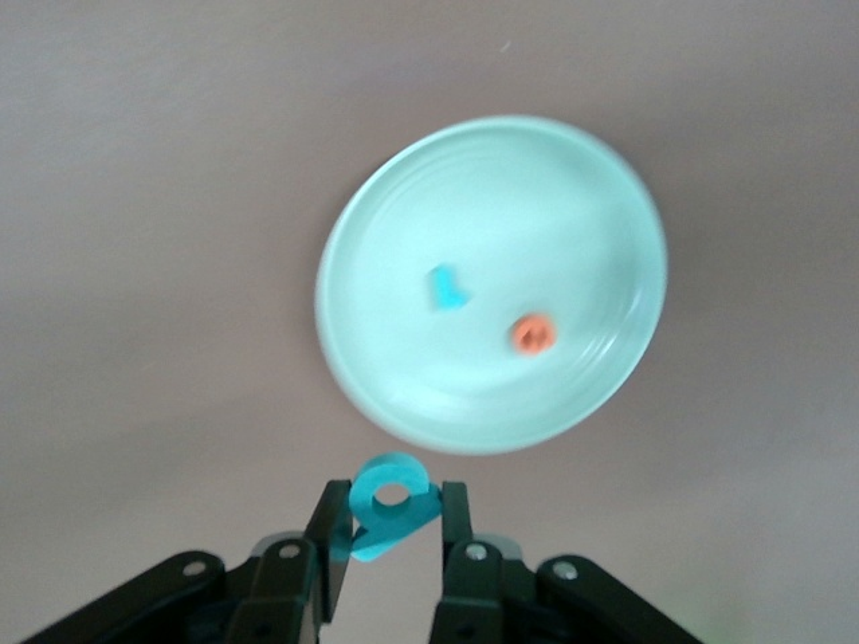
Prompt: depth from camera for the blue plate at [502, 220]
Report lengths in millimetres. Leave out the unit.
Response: 298

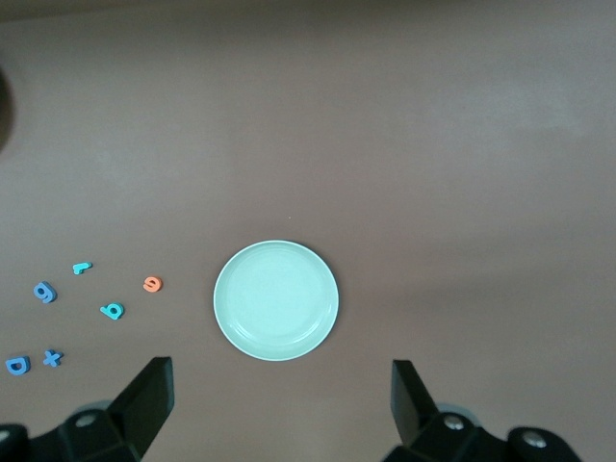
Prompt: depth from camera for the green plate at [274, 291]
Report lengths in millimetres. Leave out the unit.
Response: 610

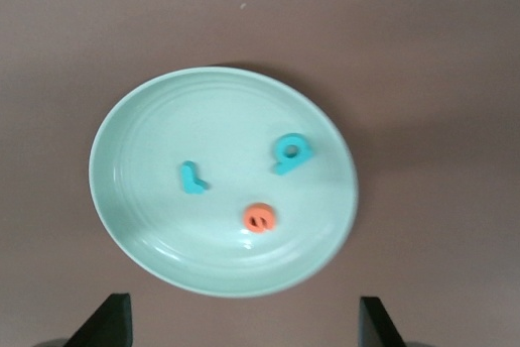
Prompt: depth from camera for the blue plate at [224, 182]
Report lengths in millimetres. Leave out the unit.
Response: 310

